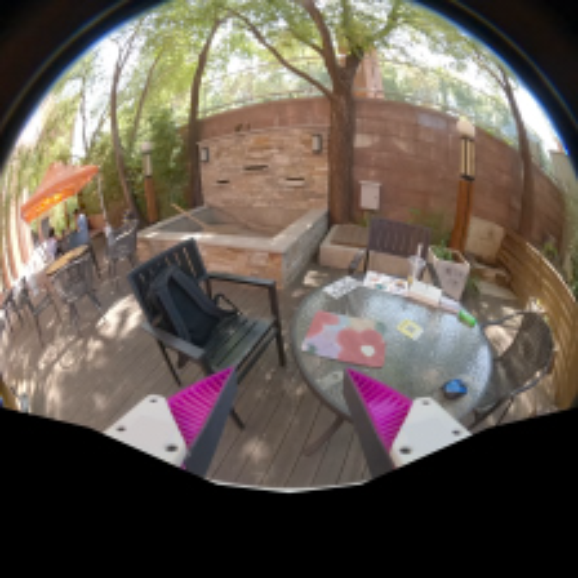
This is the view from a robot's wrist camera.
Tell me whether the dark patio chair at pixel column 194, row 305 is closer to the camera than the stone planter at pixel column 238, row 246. Yes
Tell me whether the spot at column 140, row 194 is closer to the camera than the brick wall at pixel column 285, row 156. No
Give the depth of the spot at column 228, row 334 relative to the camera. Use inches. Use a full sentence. Seen from the camera, the spot at column 228, row 334 lies at a depth of 46.1 in.
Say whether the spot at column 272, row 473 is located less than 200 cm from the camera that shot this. Yes
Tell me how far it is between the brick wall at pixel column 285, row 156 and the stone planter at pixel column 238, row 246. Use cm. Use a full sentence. The actual distance between the brick wall at pixel column 285, row 156 and the stone planter at pixel column 238, row 246 is close to 203.1 cm.
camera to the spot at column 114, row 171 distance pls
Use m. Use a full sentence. The distance from the camera to the spot at column 114, row 171 is 3.590 m.
